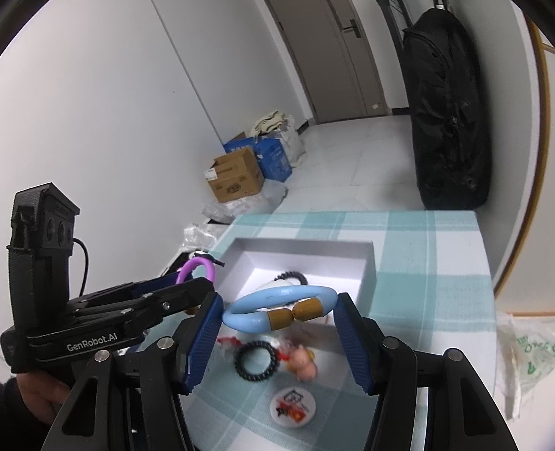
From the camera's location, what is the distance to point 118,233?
2.902 feet

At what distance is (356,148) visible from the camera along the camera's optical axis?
1.586 metres

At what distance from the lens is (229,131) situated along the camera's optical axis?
1.463 m

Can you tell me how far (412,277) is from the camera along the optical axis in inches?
8.92

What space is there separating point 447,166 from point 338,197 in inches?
32.77

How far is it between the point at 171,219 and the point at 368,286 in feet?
3.708

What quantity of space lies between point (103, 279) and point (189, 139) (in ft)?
2.854

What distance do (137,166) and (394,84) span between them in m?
2.278

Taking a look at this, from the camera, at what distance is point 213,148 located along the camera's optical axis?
1353mm

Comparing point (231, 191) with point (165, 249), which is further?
point (231, 191)

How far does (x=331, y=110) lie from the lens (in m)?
2.289

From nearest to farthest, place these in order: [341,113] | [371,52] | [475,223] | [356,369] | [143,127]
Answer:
1. [356,369]
2. [475,223]
3. [143,127]
4. [371,52]
5. [341,113]

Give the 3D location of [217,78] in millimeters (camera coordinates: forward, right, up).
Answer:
(1325, -410, 1012)

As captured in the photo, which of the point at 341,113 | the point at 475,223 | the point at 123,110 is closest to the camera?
the point at 475,223

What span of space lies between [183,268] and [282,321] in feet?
0.438

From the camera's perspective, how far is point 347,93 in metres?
2.066

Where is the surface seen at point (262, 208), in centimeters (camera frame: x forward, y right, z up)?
(120.8, -7.9, 8.9)

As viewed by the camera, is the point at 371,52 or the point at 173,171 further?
the point at 371,52

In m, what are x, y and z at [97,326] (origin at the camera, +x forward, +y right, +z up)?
(0.081, -0.090, -0.049)

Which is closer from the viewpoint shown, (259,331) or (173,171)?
(259,331)

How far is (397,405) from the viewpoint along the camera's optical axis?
42mm

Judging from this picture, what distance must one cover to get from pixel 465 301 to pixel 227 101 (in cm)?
166.3

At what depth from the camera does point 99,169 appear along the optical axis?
2.588ft
